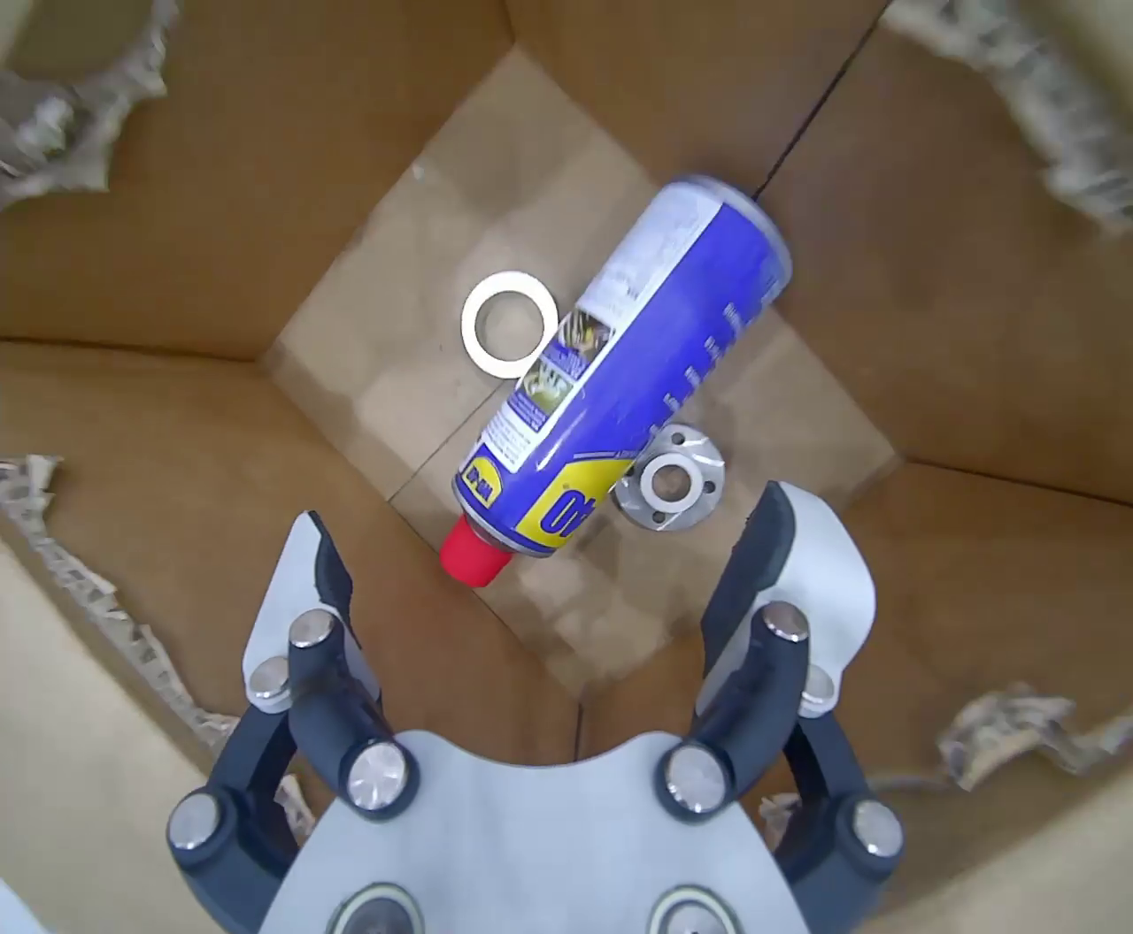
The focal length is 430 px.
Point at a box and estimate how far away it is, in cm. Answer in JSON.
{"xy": [219, 177], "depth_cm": 15.1}
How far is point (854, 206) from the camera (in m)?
0.119
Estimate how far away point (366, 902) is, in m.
0.055
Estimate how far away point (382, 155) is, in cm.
20.3
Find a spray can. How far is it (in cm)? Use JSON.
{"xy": [619, 379], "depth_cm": 15.9}
